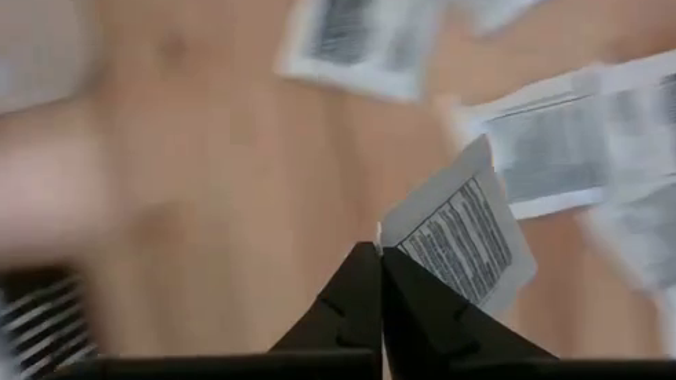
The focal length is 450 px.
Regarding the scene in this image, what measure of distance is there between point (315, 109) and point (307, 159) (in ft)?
0.069

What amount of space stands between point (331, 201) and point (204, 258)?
0.216 ft

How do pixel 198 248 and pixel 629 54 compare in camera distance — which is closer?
pixel 629 54

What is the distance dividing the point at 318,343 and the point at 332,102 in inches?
5.33

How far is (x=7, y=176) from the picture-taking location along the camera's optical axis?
0.224 metres

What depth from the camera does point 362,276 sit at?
3.42 inches

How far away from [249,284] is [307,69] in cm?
9.8

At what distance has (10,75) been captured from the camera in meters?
0.167

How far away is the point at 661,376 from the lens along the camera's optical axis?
3.5cm

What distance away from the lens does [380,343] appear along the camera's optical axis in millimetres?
64

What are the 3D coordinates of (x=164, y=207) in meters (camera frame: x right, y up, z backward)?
(-0.080, -0.008, -0.207)

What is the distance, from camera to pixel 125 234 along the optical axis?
0.698ft

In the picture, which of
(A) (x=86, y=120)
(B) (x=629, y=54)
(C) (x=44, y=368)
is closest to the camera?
(B) (x=629, y=54)

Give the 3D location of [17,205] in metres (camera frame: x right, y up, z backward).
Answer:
(-0.161, -0.008, -0.224)

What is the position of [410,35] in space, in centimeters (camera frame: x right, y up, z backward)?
(2.8, 6.0, -17.3)

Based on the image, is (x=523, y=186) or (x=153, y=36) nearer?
(x=523, y=186)

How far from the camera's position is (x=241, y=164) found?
196 millimetres

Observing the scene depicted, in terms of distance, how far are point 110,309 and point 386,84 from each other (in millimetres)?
170

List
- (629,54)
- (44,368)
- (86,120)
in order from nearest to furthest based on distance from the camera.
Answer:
(629,54) < (44,368) < (86,120)

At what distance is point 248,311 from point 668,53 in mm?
195

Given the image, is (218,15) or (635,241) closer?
(635,241)

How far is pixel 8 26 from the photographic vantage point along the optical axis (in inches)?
6.27

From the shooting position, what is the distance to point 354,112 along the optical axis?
0.183 meters
